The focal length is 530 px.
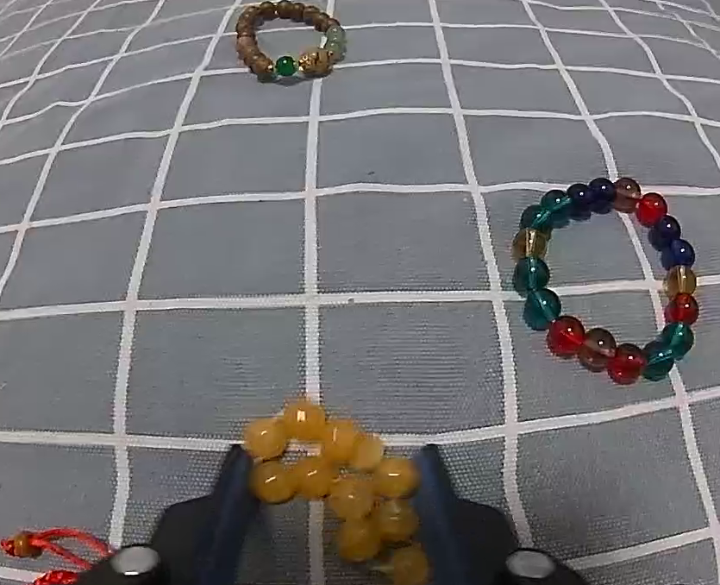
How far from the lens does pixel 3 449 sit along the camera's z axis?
11.3cm

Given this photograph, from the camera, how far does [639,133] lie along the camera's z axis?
171 millimetres

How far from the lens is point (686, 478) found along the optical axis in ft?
0.357

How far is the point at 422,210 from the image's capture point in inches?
6.03

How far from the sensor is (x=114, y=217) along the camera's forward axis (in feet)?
0.504

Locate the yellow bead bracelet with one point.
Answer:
(340, 488)

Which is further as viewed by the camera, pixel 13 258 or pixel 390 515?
pixel 13 258

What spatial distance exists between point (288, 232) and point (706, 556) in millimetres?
142

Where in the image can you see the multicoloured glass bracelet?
(604, 277)

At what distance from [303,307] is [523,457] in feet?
0.217

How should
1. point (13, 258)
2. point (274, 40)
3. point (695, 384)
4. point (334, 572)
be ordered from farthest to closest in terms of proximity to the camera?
point (274, 40), point (13, 258), point (695, 384), point (334, 572)

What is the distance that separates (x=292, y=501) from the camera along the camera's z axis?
110 millimetres

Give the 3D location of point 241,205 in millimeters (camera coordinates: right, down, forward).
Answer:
(-35, -26, 155)

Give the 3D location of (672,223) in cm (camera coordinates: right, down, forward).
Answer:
(9.6, -2.3, 14.2)

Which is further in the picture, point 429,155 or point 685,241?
point 429,155

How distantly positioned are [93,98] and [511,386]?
0.643 feet

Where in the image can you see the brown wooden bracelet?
[291, 42]

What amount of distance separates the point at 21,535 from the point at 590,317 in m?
0.155

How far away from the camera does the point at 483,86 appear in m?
0.188

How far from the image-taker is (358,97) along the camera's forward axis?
0.602 ft
